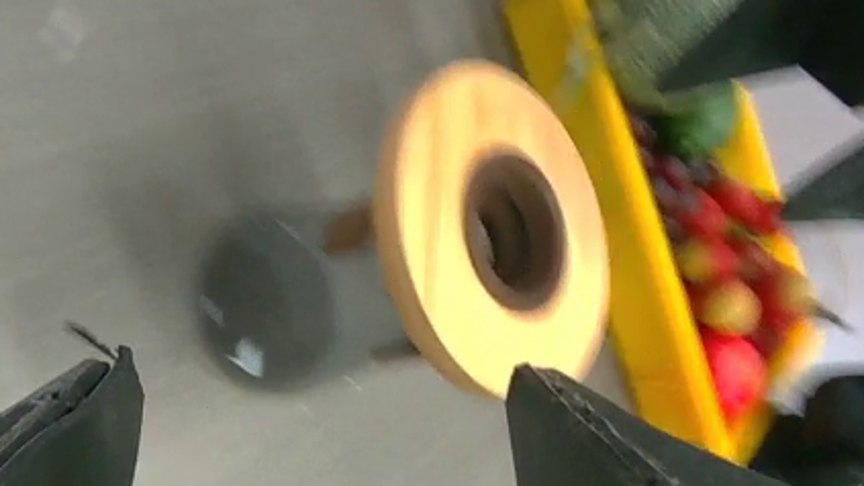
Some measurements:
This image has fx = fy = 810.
How far ahead along the tool axis is the yellow fruit tray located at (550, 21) from the TCP?
Answer: 390 mm ahead.
Am I to the right of the round orange-brown wooden collar, meaning I should slide left? Write 1 for yes and 0 for no.
Answer: 0
How far forward along the approach axis does the round orange-brown wooden collar sit relative to the gripper's fingertips?
Answer: Looks like 125 mm.
